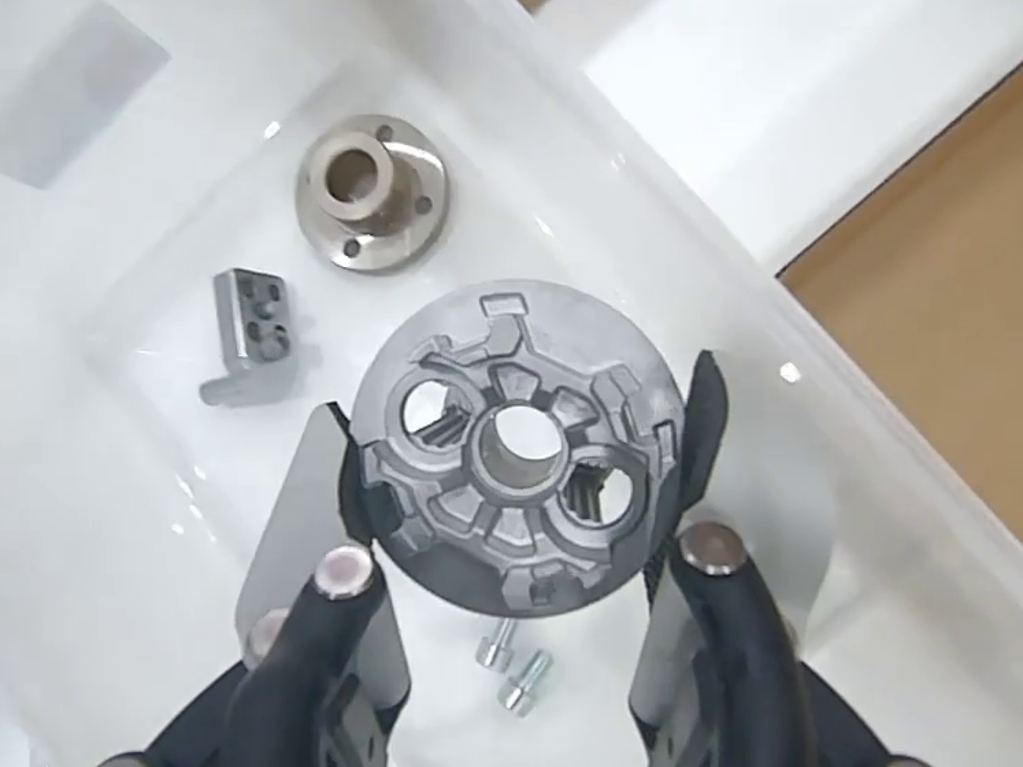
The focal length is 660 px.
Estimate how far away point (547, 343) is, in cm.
11.1
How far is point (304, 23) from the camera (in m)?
0.205
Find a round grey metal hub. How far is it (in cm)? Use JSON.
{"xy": [466, 449], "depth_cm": 10.9}
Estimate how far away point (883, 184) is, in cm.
22.4
